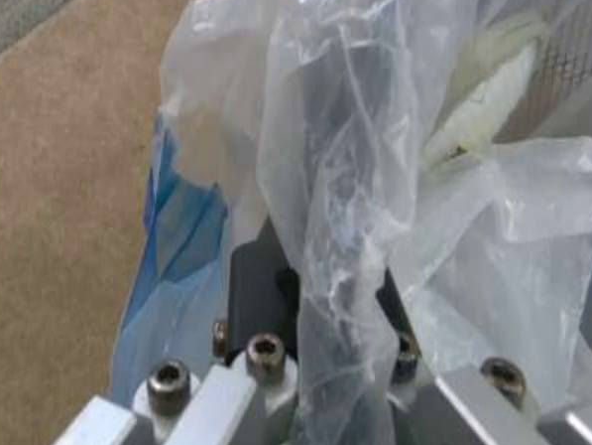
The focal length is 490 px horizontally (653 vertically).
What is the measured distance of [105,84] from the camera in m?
0.56

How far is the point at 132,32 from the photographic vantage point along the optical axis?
617mm

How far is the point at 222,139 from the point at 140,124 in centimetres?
43.5

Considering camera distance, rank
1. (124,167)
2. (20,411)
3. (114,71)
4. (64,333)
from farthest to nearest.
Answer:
(114,71)
(124,167)
(64,333)
(20,411)

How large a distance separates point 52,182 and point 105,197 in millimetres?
56

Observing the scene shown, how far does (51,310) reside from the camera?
1.410ft

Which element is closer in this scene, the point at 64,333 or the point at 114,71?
the point at 64,333

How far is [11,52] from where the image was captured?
54.4 centimetres

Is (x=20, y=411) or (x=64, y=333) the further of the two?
(x=64, y=333)

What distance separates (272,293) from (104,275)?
39.1 cm

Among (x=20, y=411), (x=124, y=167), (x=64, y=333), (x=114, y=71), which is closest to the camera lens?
(x=20, y=411)

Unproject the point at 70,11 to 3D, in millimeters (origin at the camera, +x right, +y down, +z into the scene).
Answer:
(-290, -204, 602)

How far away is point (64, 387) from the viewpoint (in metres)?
0.41

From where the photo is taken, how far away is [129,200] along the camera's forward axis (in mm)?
504

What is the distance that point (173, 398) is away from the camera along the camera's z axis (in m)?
0.09

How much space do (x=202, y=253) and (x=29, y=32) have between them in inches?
20.51

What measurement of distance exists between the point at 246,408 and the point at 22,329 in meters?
0.41

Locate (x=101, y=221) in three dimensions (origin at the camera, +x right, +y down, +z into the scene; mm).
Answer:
(-201, -1, 484)

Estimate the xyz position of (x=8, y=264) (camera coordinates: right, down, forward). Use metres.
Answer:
(-0.273, 0.030, 0.435)

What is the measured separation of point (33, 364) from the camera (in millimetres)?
406

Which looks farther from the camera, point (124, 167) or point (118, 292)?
point (124, 167)

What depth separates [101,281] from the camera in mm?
458

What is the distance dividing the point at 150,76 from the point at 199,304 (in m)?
0.47
